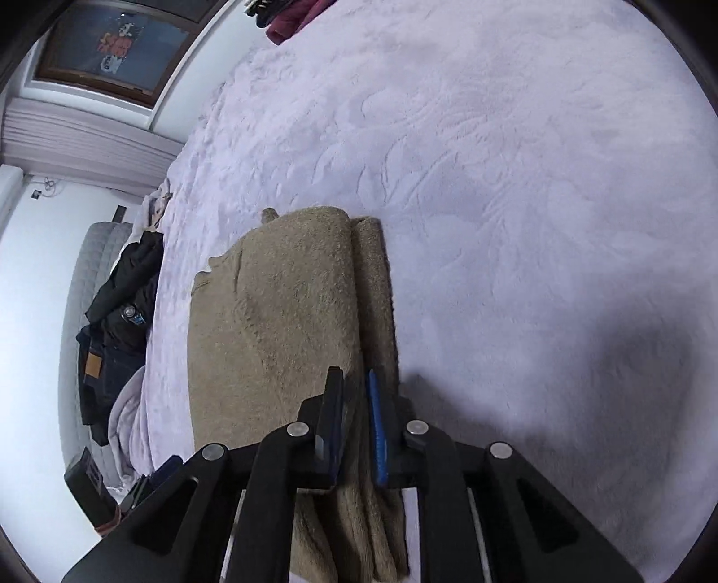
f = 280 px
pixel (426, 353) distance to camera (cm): 13
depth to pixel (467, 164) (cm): 12
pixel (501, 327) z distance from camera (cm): 10
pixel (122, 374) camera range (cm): 73
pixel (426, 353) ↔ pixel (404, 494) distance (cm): 8
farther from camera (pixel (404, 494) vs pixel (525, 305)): pixel (404, 494)
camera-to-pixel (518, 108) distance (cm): 10
